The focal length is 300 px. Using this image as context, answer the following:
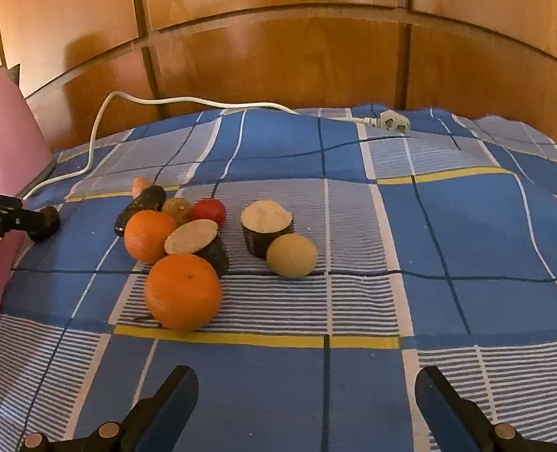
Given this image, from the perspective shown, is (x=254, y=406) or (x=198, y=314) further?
(x=198, y=314)

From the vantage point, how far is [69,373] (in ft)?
0.42

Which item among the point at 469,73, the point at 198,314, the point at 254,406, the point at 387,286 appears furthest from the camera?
the point at 469,73

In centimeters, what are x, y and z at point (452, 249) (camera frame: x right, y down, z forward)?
(11.8, 1.2, 17.8)

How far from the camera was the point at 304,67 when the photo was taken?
1.310 feet

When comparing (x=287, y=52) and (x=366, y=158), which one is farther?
(x=287, y=52)

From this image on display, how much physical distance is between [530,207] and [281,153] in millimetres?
237

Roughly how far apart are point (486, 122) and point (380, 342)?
0.43 m

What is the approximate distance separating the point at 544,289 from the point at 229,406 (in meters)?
0.21

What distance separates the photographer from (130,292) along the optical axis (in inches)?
6.96

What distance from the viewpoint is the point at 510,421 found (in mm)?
84

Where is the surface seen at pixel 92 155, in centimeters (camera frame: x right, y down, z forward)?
(-24.7, -10.5, 33.5)

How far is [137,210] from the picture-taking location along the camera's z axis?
20.6cm

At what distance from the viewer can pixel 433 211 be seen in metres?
0.21

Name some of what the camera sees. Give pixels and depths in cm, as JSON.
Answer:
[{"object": "tan round fruit", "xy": [292, 255], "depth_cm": 16.4}, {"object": "plug", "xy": [392, 121], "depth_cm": 30.9}, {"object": "red fruit", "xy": [209, 210], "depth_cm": 20.5}]

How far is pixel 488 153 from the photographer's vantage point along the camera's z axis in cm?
29.1

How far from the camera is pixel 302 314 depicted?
15.1cm

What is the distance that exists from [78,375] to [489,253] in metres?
0.28
